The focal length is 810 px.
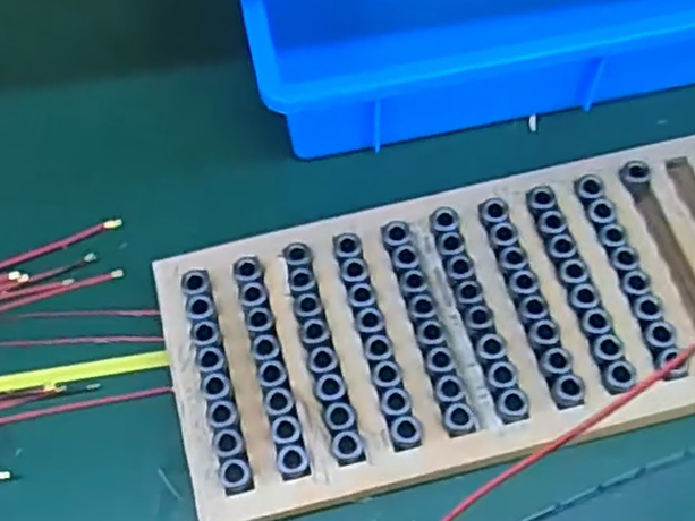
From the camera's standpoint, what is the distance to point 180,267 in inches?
19.89

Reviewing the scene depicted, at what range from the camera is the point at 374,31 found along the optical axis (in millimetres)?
627

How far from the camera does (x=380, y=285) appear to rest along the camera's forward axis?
0.484 metres

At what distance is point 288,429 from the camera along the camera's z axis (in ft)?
1.430

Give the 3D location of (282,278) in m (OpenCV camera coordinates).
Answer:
(-0.038, 0.012, 0.489)

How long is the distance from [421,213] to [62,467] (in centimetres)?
26.3

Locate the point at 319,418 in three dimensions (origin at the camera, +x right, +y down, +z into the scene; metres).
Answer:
(-0.016, 0.088, 0.441)

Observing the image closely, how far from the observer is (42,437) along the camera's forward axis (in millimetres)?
472

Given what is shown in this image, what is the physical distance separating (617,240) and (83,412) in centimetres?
33.4

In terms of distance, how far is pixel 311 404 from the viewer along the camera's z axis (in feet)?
1.462

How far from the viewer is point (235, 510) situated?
0.424 meters

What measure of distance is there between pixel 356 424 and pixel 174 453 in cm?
11.0

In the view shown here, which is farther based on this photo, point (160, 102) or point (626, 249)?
point (160, 102)

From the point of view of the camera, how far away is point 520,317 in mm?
469

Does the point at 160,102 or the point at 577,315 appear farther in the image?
the point at 160,102

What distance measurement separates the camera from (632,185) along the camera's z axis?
20.21 inches

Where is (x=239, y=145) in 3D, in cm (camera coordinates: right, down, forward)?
(-7.8, -8.1, 60.9)

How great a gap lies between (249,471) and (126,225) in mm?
211

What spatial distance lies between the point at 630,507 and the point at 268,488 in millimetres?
201

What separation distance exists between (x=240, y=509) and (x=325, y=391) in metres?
0.079
